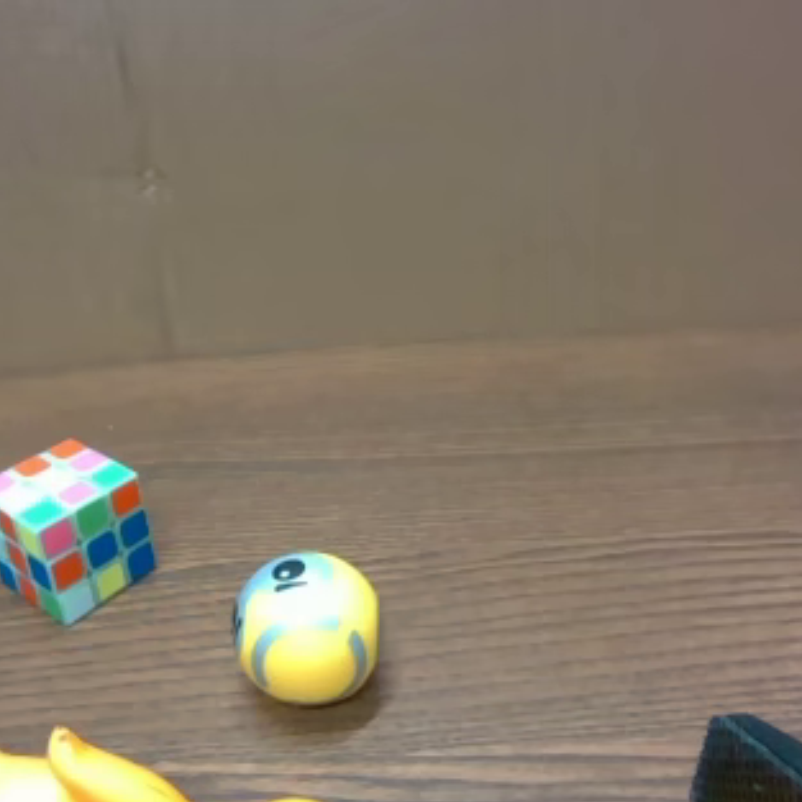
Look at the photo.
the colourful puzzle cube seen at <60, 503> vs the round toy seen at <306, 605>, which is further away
The colourful puzzle cube
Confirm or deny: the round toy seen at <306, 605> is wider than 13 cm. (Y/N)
N
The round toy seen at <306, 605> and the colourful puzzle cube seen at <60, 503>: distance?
13.0 cm
